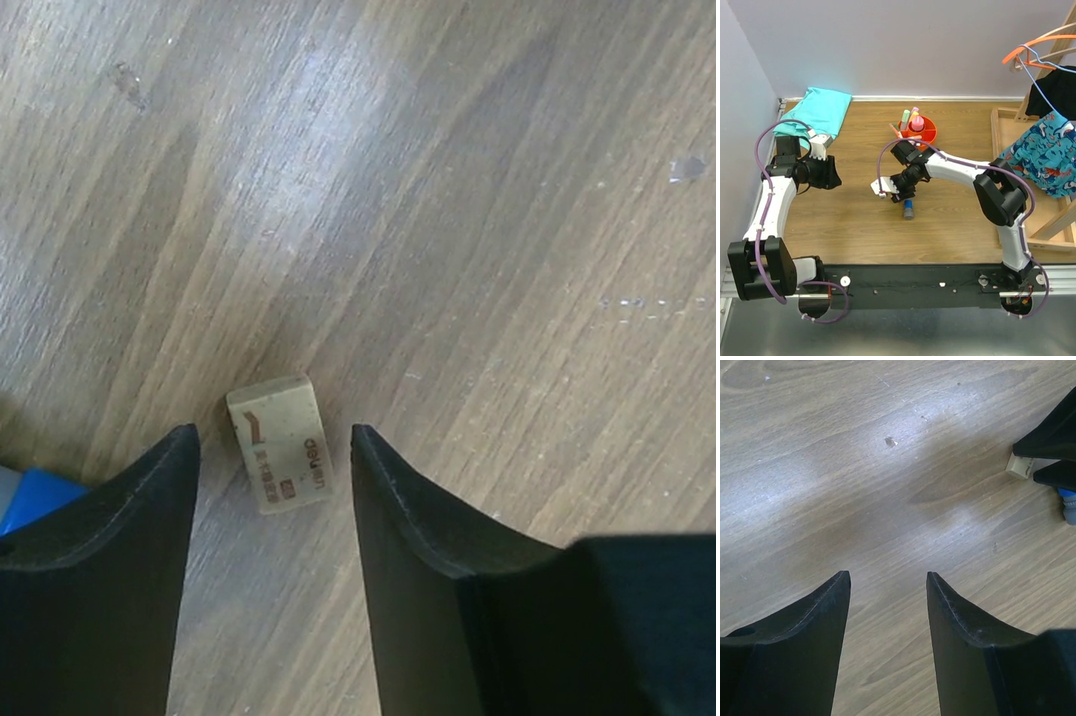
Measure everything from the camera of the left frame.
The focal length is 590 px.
jaw tip to the tan block @ (281, 445) distance: 0.003 meters
